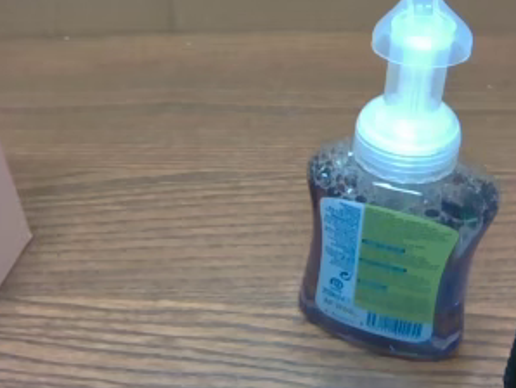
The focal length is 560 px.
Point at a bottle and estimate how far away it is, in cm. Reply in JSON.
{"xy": [404, 205], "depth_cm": 22.9}
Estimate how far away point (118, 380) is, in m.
0.28
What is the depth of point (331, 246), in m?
0.26
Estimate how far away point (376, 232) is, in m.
0.24
